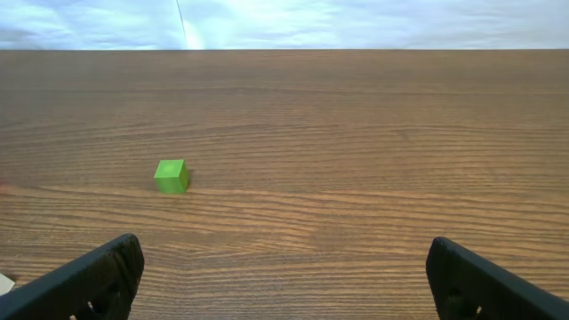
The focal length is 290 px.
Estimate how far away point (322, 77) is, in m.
0.507
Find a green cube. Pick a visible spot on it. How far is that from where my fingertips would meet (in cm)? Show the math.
Where the fingertips would meet: at (284, 252), depth ≈ 9.9 cm
Green cube: at (171, 174), depth ≈ 30.9 cm
Ahead = object depth − fingertip depth = 30.9 − 9.9 = 21.0 cm
Right of the fingertips ≈ -11.9 cm
Down from the fingertips ≈ -1.8 cm
Straight-line distance = √(ahead² + right² + down²) = √(21.0² + (-11.9)² + (-1.8)²) = 24.2 cm
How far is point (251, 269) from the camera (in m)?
0.251
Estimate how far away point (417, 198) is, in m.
0.309
